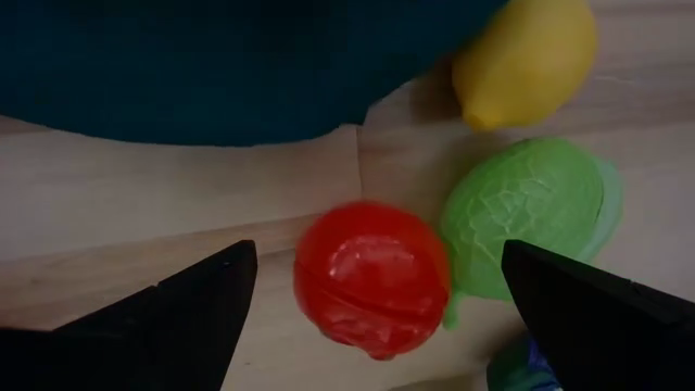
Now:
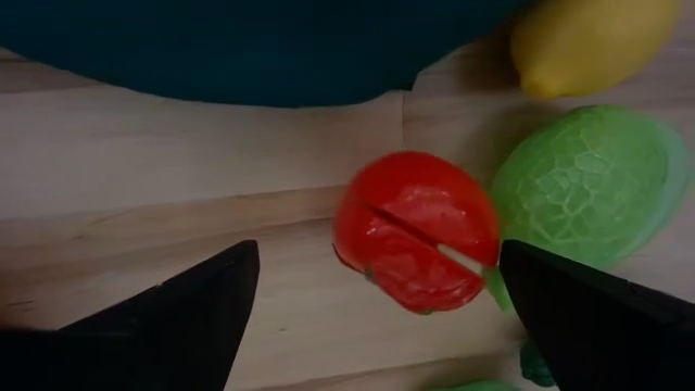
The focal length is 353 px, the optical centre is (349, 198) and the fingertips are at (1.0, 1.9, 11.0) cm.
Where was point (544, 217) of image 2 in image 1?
[488, 236]
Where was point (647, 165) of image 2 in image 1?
[584, 189]
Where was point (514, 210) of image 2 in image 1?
[459, 228]
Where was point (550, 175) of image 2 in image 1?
[497, 197]
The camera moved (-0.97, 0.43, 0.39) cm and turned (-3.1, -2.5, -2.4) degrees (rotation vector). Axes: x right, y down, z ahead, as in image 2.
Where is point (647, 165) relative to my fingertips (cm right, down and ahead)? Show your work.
In image 1: (584, 189)
Lens distortion: small
Corrected for the turn = (584, 189) rotated by (3.1, 2.5, 2.4) degrees = (608, 180)
Parallax in x = 608 - 647 = -39 px
Pixels from centre = 608 - 349 = 259 px
Depth = (focal length * move right - pixels from centre * move ahead) / parallax = (353 * (-0.97) - 259 * 0.39) / (-39) = (-342.41 - 101.01) / (-39) = -443.42 / (-39) = 11.4 cm
Right of the camera: about 9.8 cm
Down from the camera: about -1.1 cm
Offset = (right, down, depth) - fingertips = (9.8, -1.1, 11.4) - (1.0, 1.9, 11.0) = (8.8, -3.0, 0.4) cm
Between the fingers? no
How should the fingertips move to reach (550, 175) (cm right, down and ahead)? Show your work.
In image 1: (497, 197)
Lens distortion: small
Corrected for the turn = (497, 197) rotated by (3.1, 2.5, 2.4) degrees = (516, 184)
Parallax in x = 516 - 550 = -34 px
Pixels from centre = 516 - 349 = 167 px
Depth = (focal length * move right - pixels from centre * move ahead) / parallax = (353 * (-0.97) - 167 * 0.39) / (-34) = (-342.41 - 65.13) / (-34) = -407.54 / (-34) = 12.0 cm
Right of the camera = (x - centre x) * depth / focal length = (550 - 349) * 12.0 / 353 = 6.8 cm
Down from the camera = (y - centre y) * depth / focal length = (175 - 198) * 12.0 / 353 = -0.8 cm
Offset = (right, down, depth) - fingertips = (6.8, -0.8, 12.0) - (1.0, 1.9, 11.0) = (5.8, -2.7, 1.0) cm
Between the fingers? no
